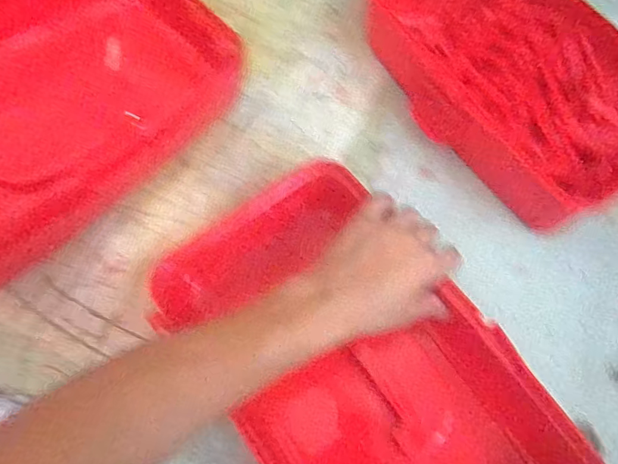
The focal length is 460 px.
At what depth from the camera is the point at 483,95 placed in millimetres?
510

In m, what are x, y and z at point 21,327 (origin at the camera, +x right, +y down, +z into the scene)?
(-0.264, 0.087, 0.446)

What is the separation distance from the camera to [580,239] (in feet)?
1.529

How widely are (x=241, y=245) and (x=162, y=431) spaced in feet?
0.535

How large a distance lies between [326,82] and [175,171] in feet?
0.681

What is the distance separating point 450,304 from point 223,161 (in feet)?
0.946

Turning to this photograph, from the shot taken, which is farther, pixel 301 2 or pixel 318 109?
pixel 301 2

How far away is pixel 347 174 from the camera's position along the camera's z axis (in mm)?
423

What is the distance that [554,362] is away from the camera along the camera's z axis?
16.93 inches

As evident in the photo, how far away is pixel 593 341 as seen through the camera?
1.410ft

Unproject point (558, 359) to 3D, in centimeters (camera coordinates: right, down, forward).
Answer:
(23.8, 12.1, 43.1)

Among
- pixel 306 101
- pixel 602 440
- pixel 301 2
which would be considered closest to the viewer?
pixel 602 440

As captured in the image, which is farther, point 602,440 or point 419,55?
point 419,55

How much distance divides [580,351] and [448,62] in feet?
1.099

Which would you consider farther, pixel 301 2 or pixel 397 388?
pixel 301 2

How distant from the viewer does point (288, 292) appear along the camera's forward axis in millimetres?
329

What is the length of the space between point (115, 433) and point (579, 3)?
1.986ft

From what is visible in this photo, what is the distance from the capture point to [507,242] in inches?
18.81

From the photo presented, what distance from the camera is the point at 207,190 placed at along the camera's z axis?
0.504 metres

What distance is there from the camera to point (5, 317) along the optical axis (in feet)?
1.477

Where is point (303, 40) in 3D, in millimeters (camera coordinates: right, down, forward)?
(-6, -246, 588)

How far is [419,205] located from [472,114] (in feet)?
0.399

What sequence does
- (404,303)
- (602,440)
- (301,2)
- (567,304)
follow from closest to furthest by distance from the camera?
1. (404,303)
2. (602,440)
3. (567,304)
4. (301,2)
